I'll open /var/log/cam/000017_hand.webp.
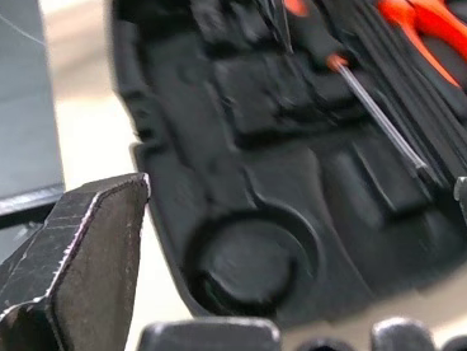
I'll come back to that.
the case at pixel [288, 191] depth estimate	23 cm
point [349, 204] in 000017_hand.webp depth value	24 cm
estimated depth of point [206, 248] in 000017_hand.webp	23 cm
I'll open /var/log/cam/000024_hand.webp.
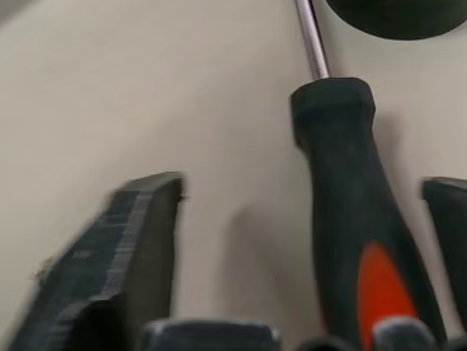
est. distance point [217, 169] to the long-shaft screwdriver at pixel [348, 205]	4 cm
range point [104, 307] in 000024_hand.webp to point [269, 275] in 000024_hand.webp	6 cm
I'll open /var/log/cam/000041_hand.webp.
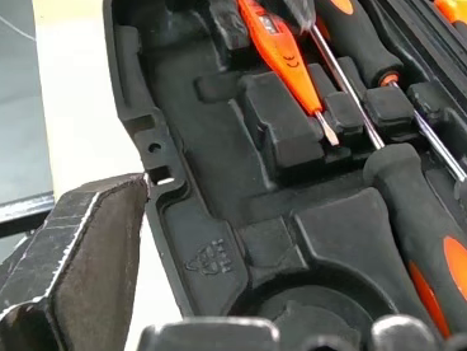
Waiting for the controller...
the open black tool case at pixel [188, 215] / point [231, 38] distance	11 cm
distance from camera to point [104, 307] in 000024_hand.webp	6 cm
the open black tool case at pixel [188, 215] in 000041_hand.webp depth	19 cm
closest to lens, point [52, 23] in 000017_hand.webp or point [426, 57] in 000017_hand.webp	point [426, 57] in 000017_hand.webp
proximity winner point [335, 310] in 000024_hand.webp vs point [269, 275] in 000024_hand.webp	point [335, 310] in 000024_hand.webp
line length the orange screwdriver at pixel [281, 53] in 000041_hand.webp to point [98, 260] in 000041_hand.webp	18 cm
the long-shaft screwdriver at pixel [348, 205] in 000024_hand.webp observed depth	11 cm
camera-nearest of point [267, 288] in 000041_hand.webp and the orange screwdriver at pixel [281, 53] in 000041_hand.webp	point [267, 288] in 000041_hand.webp
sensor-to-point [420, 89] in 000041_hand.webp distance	22 cm
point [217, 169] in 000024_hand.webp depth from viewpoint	13 cm
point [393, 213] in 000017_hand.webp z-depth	24 cm
